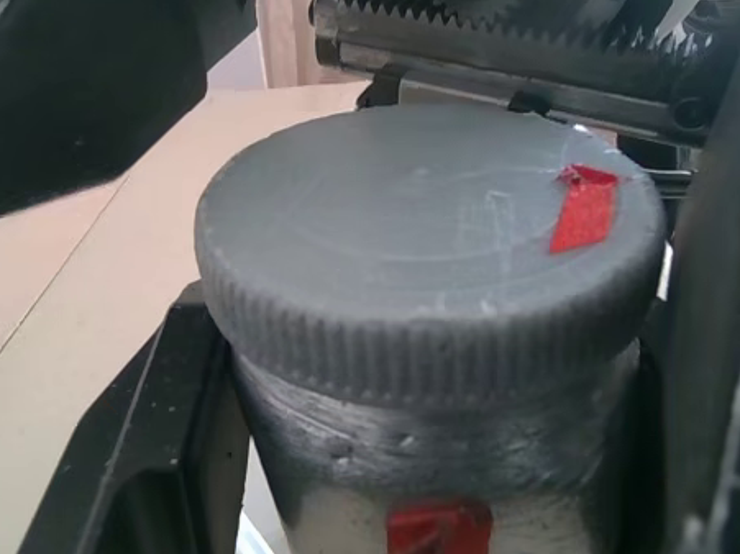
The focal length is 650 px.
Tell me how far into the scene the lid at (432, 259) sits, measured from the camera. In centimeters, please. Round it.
6 centimeters.
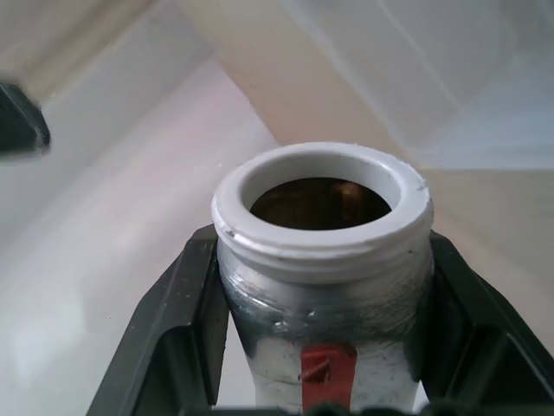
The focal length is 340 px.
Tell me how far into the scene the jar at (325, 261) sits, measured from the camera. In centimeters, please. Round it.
6 centimeters.
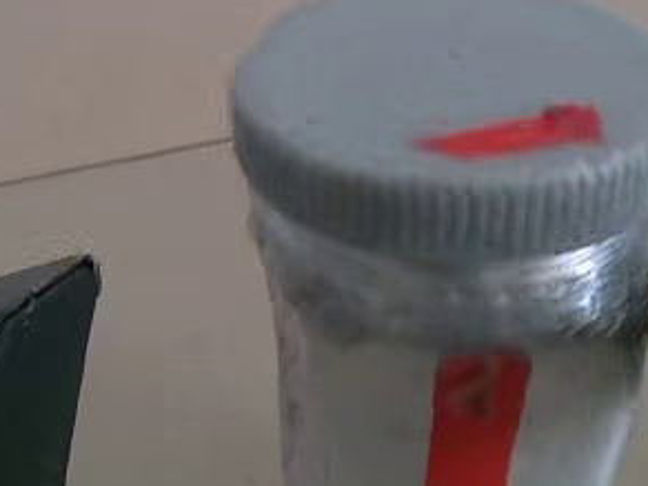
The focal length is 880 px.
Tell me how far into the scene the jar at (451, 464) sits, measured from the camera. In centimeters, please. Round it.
10 centimeters.
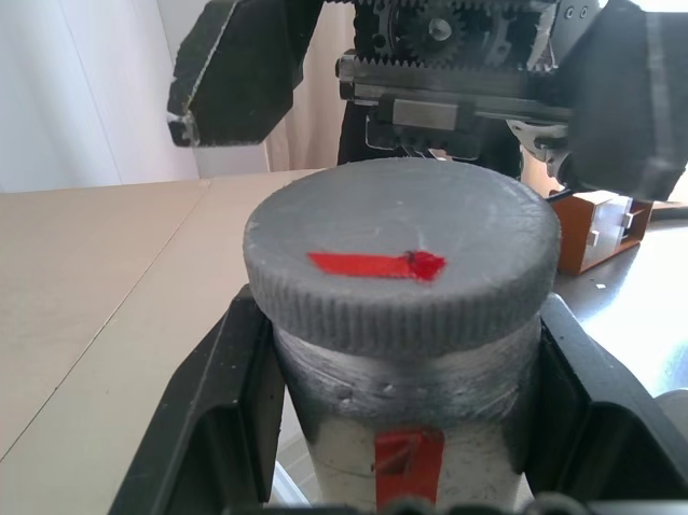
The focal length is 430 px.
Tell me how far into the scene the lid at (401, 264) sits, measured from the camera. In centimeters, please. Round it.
6 centimeters.
